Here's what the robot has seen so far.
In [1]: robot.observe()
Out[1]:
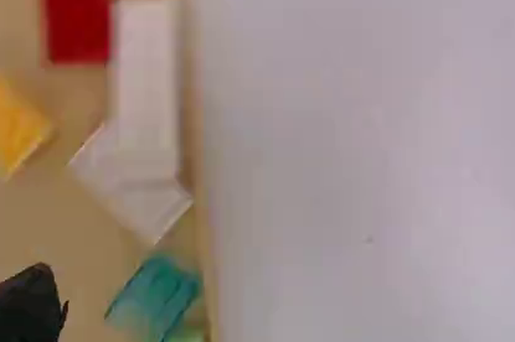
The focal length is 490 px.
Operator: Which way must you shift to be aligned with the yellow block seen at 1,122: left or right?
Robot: left
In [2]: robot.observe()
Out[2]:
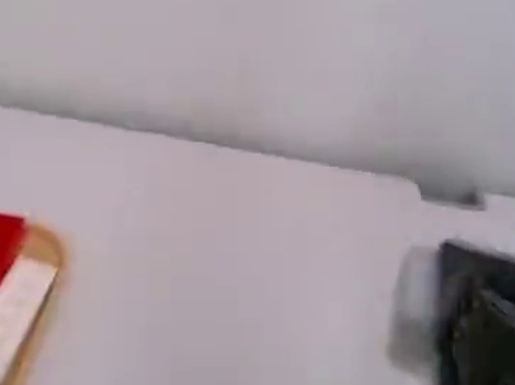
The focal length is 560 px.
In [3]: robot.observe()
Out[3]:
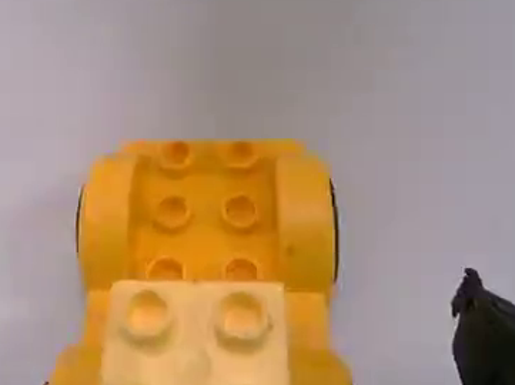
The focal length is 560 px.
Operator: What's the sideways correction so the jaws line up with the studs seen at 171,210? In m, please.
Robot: left 0.003 metres
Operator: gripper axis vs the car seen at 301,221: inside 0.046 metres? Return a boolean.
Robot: true
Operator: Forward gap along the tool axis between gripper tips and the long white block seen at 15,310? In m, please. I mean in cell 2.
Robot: 0.216 metres
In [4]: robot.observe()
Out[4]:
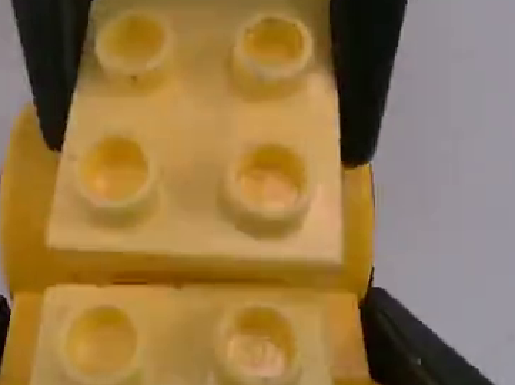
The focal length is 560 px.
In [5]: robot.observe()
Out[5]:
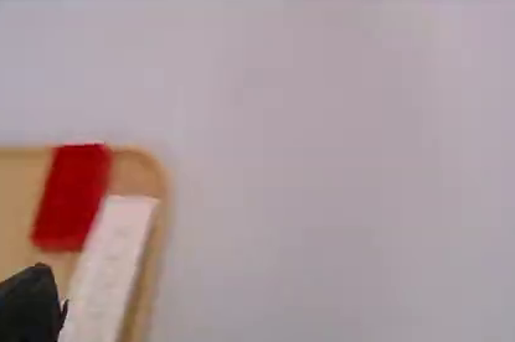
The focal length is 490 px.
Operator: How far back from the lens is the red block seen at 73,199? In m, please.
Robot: 0.290 metres
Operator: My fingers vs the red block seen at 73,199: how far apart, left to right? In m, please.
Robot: left 0.133 metres
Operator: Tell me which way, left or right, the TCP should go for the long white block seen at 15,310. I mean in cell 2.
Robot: left
